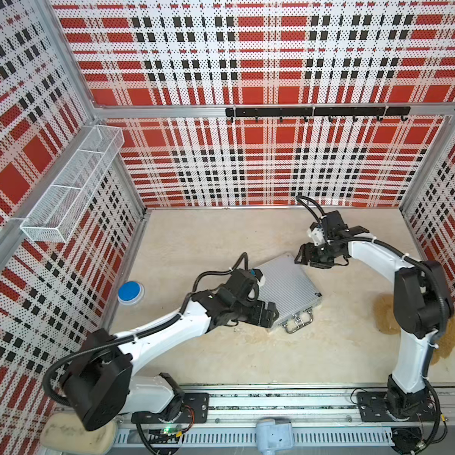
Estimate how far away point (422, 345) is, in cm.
55.4
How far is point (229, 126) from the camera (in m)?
0.977
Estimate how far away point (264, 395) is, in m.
0.780
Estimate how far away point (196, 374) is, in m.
0.818
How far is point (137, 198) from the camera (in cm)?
120.4
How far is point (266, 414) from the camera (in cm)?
74.0
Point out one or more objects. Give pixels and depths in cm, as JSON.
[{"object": "blue white round button", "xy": [129, 294], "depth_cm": 94.3}, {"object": "white wire mesh basket", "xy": [54, 218], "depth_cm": 69.1}]
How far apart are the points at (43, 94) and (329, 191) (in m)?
1.022
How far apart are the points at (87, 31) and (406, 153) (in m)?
1.103
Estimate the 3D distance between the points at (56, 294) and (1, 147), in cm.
38.7
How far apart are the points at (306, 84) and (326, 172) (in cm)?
38.1
